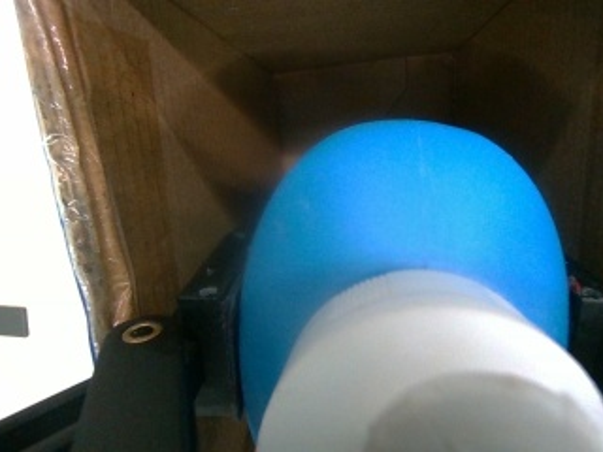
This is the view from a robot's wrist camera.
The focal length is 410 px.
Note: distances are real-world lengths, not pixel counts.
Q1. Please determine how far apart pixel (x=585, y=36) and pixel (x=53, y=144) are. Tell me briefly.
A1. About 11.0 cm.

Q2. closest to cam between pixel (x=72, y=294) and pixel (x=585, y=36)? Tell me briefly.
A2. That's pixel (x=585, y=36).

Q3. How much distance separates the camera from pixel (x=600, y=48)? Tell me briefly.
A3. 8.2 cm from the camera.

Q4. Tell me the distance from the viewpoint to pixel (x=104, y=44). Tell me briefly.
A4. Pixel (x=104, y=44) sits about 7.5 cm away.

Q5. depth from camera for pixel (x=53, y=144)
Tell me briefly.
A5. Somewhere near 6.5 cm.

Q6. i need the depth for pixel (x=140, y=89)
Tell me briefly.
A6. Looks like 7.5 cm.

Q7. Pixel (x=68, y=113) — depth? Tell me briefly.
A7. It's 6.5 cm away.

